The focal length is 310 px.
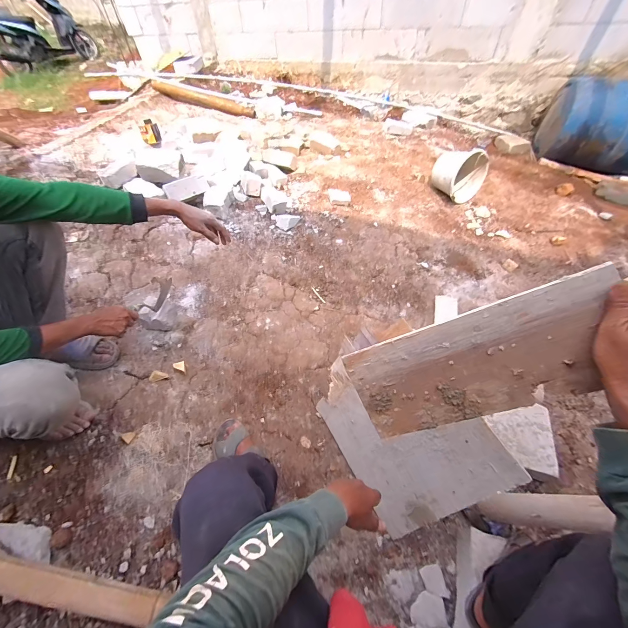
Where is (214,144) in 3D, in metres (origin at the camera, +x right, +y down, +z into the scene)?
(-0.570, -0.968, 1.756)

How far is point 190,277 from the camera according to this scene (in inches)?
50.66

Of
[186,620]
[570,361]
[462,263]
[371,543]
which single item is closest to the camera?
[186,620]

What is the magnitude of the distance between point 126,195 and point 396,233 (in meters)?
1.153

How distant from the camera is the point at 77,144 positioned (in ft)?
6.057

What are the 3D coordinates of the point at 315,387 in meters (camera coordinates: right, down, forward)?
(0.004, 0.240, 1.008)

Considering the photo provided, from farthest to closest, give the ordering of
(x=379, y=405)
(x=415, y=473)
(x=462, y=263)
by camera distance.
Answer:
(x=462, y=263), (x=415, y=473), (x=379, y=405)

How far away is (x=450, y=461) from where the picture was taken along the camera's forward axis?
2.040 feet

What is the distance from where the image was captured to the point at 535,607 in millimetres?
360

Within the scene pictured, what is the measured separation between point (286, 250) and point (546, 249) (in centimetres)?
139.5

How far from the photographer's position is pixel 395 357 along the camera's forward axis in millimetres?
429

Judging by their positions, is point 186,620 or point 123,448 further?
point 123,448

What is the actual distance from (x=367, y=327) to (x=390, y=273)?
699 millimetres

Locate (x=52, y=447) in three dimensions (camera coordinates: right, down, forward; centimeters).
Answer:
(-73.6, 37.6, 86.6)

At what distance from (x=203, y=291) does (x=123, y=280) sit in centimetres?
32.5

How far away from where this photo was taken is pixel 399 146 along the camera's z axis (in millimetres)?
2231

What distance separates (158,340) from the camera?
3.596 feet

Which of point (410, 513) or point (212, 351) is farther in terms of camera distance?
point (212, 351)

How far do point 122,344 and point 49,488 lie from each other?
44.8cm

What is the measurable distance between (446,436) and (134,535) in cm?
77.9

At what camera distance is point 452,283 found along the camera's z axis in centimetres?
131.9

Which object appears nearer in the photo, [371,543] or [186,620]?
[186,620]

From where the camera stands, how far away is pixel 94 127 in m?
1.984
